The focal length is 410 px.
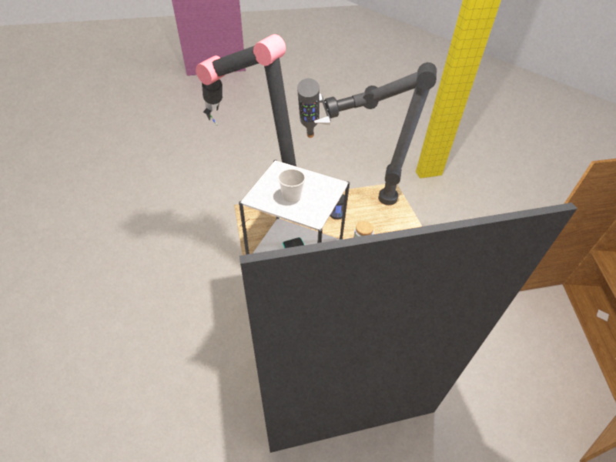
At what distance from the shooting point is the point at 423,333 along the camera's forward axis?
1.18 meters

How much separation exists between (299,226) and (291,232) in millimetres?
47

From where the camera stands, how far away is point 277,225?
1.60m

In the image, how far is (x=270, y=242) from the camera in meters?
1.54

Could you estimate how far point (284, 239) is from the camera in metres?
1.55

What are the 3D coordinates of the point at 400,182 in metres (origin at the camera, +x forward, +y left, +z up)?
(2.894, -0.660, 0.342)

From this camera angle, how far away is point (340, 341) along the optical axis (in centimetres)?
109.8

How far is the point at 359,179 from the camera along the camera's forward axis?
2.91 meters

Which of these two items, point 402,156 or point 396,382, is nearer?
point 396,382

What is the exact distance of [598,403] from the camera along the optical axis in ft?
6.10

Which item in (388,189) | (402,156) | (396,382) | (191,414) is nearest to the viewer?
(396,382)

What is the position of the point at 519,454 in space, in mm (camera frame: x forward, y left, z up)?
(1703, -885, -937)

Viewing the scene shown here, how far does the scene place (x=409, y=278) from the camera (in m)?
0.94

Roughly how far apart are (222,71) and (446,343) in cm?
112.5

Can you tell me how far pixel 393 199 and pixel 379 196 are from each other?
0.193 feet

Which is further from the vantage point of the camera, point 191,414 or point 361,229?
point 191,414

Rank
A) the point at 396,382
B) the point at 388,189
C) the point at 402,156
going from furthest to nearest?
the point at 388,189 > the point at 402,156 > the point at 396,382

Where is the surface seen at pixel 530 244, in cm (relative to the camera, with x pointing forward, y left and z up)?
(96.0, -52.7, -3.2)

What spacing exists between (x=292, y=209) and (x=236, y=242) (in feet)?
4.20

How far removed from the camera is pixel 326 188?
1.33 metres

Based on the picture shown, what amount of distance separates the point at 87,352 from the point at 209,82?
57.17 inches

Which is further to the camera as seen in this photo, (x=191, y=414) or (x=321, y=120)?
(x=191, y=414)

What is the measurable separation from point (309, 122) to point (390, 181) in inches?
15.62
